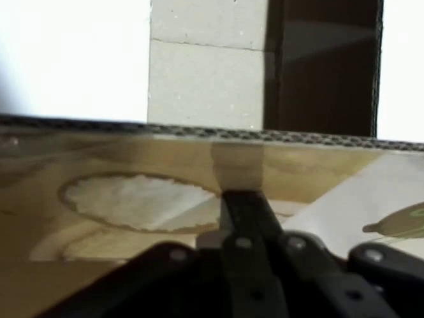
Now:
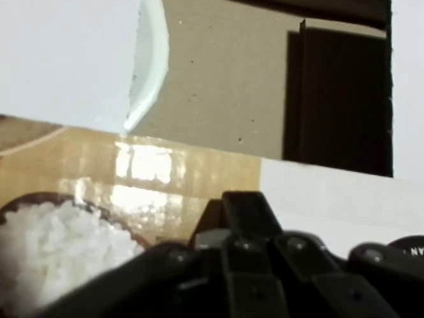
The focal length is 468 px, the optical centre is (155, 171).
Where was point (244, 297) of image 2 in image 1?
on the gripper
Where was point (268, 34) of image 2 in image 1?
out of view
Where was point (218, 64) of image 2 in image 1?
out of view
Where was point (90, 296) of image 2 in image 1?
on the gripper
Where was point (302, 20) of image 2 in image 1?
out of view
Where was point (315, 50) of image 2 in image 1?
out of view
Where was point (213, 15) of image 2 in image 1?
out of view
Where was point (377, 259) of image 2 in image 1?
on the gripper
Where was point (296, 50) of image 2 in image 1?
out of view
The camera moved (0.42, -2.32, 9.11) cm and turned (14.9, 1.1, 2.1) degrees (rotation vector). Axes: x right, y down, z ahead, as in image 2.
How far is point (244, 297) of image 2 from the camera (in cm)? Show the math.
In image 1: it moves with the camera, so can't triangulate
Estimated depth ≈ 9.6 cm
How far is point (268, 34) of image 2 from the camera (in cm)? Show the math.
In image 1: out of view, so can't triangulate
Estimated depth ≈ 31.1 cm
